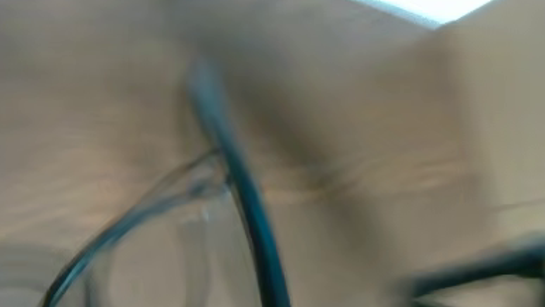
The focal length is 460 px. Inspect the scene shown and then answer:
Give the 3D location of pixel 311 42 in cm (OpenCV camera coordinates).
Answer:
(5.8, -16.2, 68.9)

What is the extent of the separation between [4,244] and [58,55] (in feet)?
0.582

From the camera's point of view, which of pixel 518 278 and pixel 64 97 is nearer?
pixel 518 278

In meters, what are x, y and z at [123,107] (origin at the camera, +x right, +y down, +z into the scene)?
(-0.147, -0.044, 0.457)

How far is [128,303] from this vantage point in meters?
0.402

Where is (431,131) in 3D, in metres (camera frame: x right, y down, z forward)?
(0.300, -0.040, 0.864)

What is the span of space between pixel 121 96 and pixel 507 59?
77.3cm

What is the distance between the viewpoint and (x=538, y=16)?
2.855 feet

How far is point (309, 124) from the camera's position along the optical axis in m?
0.633

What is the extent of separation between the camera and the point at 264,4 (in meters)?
0.643

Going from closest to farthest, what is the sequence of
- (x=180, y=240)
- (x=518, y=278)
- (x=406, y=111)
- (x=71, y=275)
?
(x=518, y=278)
(x=71, y=275)
(x=180, y=240)
(x=406, y=111)

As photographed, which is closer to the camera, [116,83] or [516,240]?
[116,83]

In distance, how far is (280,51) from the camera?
2.092 feet

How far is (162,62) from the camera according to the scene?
50.4 cm

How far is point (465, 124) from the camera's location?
0.965 meters

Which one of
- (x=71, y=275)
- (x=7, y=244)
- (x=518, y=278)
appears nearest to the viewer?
(x=518, y=278)

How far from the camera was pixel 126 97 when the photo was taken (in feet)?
1.514

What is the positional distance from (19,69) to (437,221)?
665 mm

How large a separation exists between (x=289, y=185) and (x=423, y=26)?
57.1 centimetres

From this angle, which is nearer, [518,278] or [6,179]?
[518,278]

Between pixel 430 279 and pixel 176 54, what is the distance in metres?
0.394

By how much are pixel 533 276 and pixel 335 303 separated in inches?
15.59

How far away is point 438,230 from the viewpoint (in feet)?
2.569
